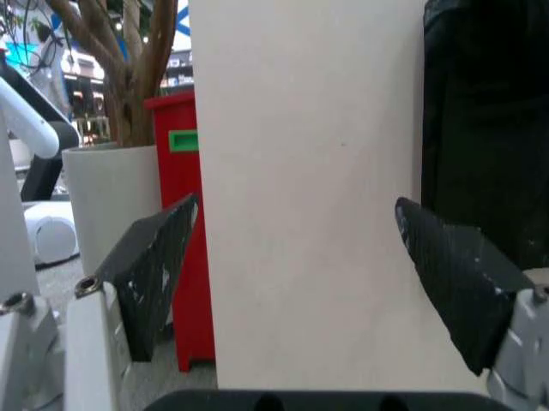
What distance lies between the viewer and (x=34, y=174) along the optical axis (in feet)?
5.06

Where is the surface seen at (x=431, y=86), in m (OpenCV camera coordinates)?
(0.243, -0.141, 0.427)

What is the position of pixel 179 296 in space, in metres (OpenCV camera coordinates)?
(-0.260, 0.186, 0.775)

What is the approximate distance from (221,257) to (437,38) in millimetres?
472

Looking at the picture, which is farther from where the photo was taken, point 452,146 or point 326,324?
point 326,324

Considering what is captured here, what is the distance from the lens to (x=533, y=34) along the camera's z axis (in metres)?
0.40

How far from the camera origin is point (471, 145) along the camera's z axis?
0.43m

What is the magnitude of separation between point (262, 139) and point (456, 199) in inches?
13.20

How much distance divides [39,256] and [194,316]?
120.1 centimetres

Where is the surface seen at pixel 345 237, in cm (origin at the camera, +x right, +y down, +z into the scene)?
(13.9, 4.3, 53.6)

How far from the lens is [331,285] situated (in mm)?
558

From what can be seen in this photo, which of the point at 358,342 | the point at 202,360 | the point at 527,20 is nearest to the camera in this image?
the point at 527,20

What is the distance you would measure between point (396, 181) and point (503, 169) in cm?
15.3

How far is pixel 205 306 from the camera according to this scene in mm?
780

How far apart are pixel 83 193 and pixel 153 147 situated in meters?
0.23

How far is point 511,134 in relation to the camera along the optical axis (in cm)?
42.1

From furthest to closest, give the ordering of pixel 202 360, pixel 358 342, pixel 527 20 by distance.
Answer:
1. pixel 202 360
2. pixel 358 342
3. pixel 527 20

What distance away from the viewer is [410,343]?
21.89 inches

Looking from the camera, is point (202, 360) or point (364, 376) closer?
point (364, 376)

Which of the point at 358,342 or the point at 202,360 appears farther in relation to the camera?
the point at 202,360

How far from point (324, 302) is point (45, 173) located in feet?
5.72

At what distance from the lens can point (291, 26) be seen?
48.0cm

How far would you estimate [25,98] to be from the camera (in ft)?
5.04
